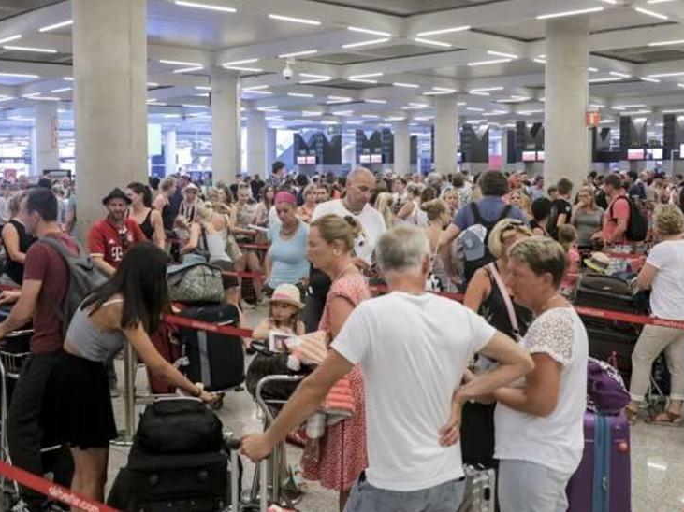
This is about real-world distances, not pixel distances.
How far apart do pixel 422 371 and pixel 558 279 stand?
2.26 feet

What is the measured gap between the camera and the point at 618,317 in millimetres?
6605

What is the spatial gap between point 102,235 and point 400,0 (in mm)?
10704

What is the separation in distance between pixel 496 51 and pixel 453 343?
1929 cm

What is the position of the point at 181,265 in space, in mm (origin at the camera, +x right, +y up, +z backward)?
(-1186, -72, -6833)

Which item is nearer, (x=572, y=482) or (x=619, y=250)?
(x=572, y=482)

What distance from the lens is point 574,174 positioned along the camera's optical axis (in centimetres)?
1905

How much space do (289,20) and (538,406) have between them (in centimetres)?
1395

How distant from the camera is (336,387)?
11.8ft

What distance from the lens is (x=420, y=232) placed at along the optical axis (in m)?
2.99

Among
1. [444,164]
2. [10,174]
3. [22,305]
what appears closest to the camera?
[22,305]

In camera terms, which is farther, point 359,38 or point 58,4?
point 359,38

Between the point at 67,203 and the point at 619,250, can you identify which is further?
the point at 67,203

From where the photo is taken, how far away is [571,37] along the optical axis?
60.8 feet

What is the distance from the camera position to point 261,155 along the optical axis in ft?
132

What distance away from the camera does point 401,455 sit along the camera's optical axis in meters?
2.77

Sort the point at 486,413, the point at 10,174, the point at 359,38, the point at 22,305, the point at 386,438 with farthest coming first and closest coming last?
the point at 10,174, the point at 359,38, the point at 22,305, the point at 486,413, the point at 386,438

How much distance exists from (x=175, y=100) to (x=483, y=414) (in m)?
36.4

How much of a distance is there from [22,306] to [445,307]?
8.29ft

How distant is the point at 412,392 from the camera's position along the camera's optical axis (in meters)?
2.75

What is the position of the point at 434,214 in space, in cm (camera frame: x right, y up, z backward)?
(82, 37, -846)

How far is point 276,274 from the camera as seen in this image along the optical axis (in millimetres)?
7380

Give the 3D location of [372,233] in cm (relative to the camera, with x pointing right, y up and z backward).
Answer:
(22, 17, -694)
